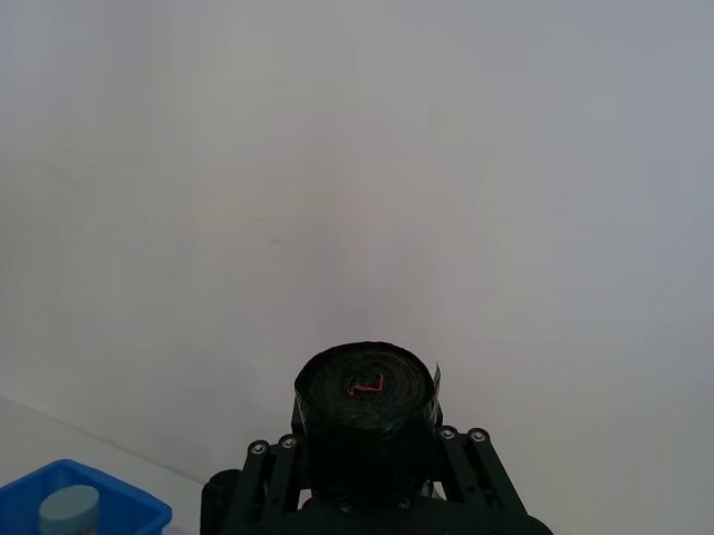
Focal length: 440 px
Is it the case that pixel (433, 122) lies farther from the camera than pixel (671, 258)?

yes

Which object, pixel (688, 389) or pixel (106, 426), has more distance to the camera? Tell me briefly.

Pixel (106, 426) is the more distant one.

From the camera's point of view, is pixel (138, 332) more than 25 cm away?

yes

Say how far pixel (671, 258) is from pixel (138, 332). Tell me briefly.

It's about 62.9 cm.

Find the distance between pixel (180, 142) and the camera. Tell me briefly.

Around 54.9 cm.

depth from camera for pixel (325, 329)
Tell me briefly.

Around 50.1 cm.

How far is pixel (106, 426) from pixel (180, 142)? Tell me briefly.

The distance is about 44.7 cm.

